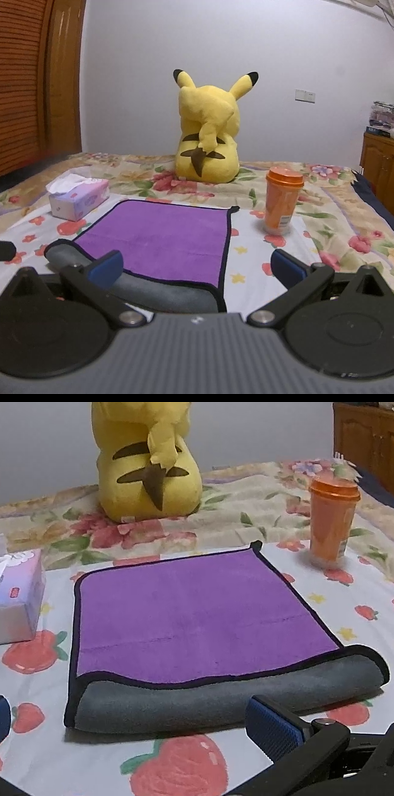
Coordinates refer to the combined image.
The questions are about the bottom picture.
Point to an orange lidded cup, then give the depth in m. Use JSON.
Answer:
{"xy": [333, 520], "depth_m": 0.510}

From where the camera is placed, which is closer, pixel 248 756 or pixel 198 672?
pixel 248 756

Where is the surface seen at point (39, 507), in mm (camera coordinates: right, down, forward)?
(-419, -254, 904)

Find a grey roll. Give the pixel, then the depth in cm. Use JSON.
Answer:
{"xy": [225, 692], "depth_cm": 31.6}

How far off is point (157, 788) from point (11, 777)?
12.0cm

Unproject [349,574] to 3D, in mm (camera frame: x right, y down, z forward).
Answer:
(243, -40, 542)

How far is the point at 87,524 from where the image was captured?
79.2cm

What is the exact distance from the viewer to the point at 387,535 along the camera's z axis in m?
0.73

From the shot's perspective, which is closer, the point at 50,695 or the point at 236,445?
the point at 50,695

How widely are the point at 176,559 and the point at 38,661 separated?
0.915ft

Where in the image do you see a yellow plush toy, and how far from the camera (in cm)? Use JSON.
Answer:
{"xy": [147, 437], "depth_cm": 69.9}

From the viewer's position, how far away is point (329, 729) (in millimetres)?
95

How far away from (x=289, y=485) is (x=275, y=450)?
996 mm

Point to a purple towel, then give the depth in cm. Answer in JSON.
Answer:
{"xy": [191, 614], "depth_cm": 44.4}

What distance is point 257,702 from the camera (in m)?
0.14

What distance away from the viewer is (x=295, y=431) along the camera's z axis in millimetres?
1818

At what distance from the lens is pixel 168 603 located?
462 millimetres

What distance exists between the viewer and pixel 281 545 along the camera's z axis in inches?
24.66

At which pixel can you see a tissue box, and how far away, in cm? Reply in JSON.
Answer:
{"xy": [2, 596], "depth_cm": 37.7}

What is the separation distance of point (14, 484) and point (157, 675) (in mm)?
1575

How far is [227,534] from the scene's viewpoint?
699 mm

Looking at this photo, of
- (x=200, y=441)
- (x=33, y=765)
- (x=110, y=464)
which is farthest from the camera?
(x=200, y=441)
